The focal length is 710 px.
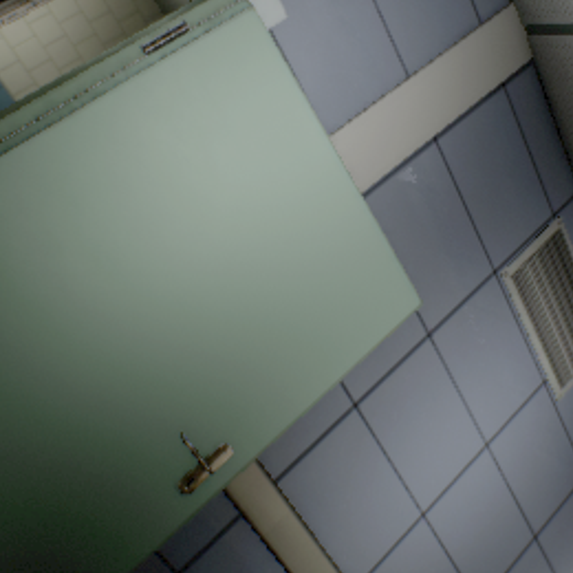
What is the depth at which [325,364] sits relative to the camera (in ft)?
9.56

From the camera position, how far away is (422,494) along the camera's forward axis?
3690 millimetres

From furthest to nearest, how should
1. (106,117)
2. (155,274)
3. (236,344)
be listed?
(236,344)
(155,274)
(106,117)

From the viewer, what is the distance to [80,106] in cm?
238

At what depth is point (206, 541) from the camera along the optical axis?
315cm

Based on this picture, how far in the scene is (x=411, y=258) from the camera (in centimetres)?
326

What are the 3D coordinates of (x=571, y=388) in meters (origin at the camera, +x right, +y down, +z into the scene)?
(1.67, 0.58, 4.06)

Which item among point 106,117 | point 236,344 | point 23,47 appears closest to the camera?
point 106,117

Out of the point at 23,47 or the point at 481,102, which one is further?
the point at 23,47

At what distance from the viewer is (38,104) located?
92.8 inches

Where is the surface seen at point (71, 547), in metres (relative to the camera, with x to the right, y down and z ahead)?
(-0.69, 0.84, 2.65)

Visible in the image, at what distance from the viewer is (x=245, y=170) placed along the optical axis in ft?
8.53

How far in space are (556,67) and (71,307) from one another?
2.38 metres

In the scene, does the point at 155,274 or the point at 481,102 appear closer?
the point at 155,274

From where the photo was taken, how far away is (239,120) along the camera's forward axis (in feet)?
8.35

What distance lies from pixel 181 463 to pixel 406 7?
2.03 meters

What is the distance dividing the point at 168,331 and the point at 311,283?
0.57 meters

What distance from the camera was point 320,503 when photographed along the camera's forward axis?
3.39 meters

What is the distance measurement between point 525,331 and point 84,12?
5453 millimetres

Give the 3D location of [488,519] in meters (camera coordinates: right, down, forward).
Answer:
(1.12, 1.23, 3.98)

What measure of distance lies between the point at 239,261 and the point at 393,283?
2.29 ft

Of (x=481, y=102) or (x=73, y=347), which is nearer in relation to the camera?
(x=73, y=347)

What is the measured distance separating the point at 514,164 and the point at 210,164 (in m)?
1.67
